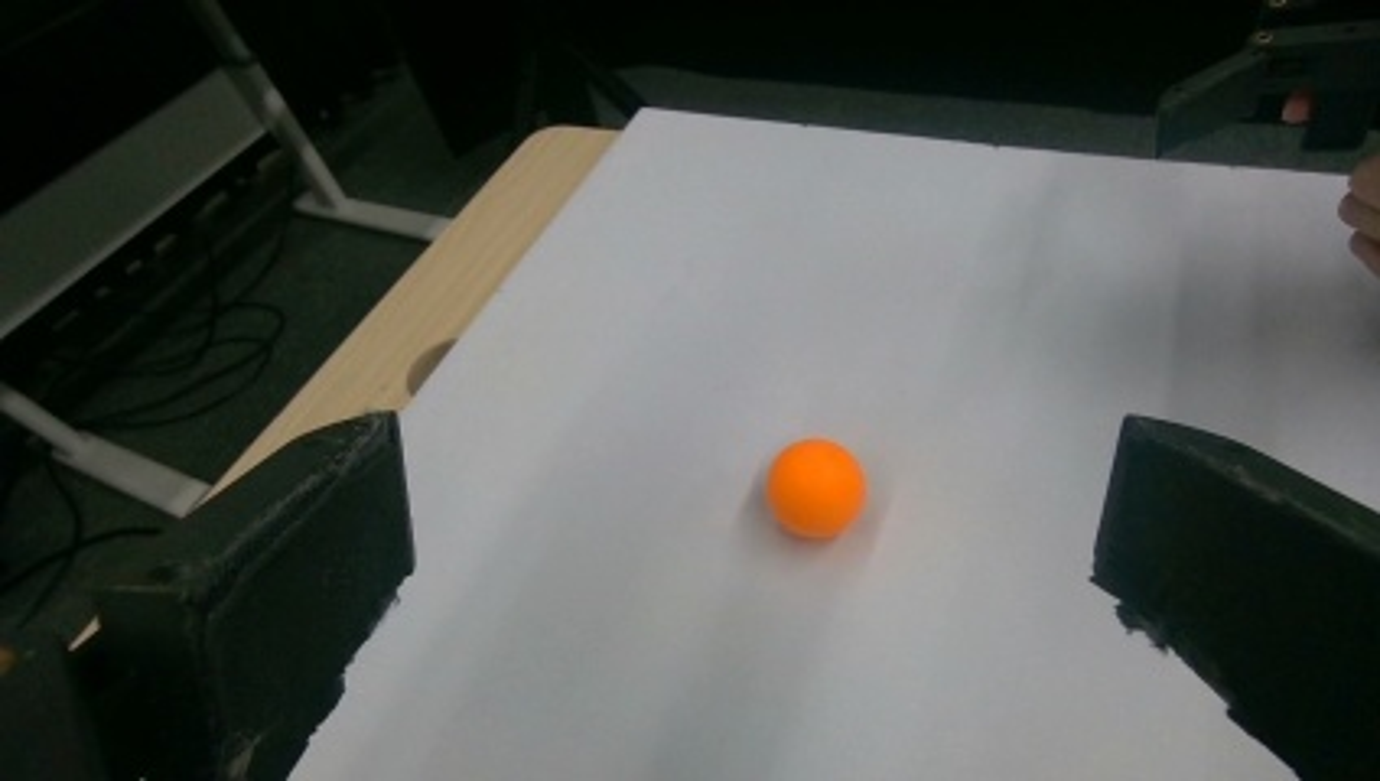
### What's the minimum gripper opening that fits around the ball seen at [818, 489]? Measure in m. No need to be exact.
0.04

